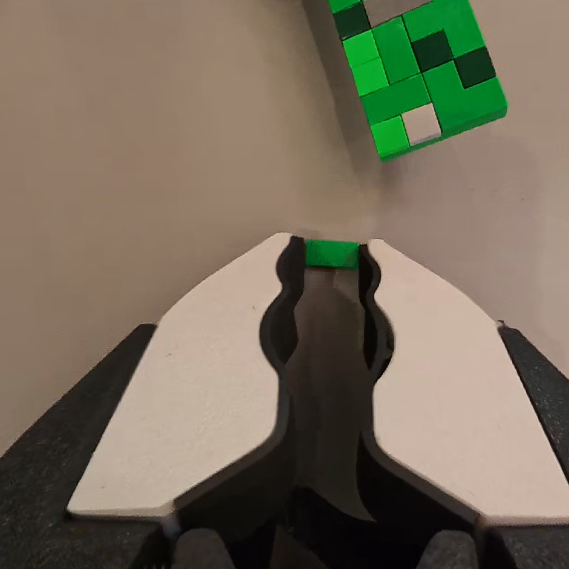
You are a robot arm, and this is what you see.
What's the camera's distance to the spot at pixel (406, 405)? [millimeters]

I'd say 76mm.

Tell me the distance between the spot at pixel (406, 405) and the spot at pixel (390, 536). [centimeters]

They're about 7.2cm apart.

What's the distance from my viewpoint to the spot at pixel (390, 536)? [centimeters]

Somewhere near 12.9cm.

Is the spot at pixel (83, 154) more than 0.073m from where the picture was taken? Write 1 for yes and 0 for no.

1

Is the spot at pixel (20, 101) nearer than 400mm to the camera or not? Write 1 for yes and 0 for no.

1

